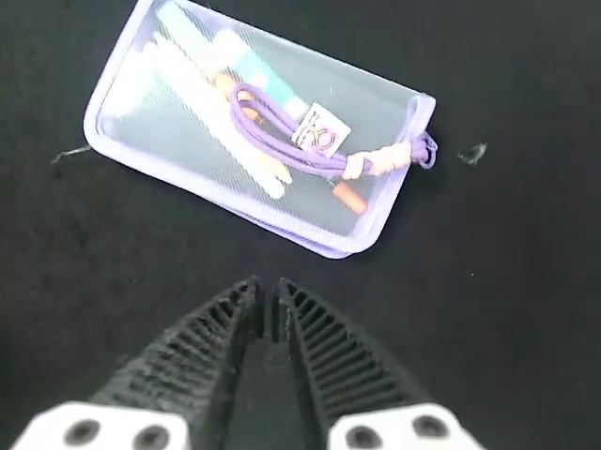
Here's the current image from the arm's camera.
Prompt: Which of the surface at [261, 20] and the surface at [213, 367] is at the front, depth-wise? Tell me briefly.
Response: The surface at [213, 367] is the nearer one.

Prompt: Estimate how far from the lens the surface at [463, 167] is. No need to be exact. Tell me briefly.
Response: It's 300 millimeters away.

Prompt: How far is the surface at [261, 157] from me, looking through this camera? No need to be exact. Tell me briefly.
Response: 294 millimeters, roughly.

